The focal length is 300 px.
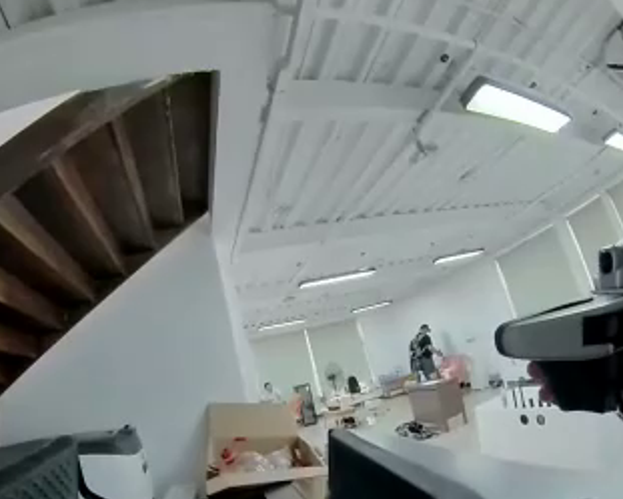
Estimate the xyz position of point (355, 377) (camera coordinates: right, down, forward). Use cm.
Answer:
(91.0, 236.6, 555.6)

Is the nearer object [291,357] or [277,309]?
[277,309]

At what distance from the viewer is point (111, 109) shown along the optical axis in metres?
0.838

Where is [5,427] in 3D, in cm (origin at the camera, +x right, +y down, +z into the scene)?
(-188.7, 115.3, 107.1)

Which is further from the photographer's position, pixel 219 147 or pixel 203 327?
pixel 203 327

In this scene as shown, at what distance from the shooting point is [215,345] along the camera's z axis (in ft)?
5.989

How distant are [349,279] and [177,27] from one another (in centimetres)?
421.2

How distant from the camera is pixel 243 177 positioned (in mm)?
1712

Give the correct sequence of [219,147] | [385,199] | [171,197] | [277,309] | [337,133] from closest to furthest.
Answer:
[219,147] < [171,197] < [337,133] < [385,199] < [277,309]

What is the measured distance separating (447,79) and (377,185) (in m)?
1.131

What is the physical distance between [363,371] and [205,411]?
4541mm

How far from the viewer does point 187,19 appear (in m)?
0.816

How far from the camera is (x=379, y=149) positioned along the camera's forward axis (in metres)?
2.313

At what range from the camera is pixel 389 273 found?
501.0 cm

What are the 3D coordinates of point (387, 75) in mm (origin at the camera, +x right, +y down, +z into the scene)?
(463, -966, 1667)

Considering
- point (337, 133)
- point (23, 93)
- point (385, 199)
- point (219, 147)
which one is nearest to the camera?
point (23, 93)

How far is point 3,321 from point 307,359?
5.044m

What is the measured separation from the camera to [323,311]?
508.6 cm

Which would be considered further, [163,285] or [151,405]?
[163,285]

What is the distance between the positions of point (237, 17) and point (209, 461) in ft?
5.919

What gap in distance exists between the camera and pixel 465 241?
511.3 cm

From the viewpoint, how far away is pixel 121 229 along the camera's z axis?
58.54 inches

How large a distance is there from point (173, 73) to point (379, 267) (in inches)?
165.82
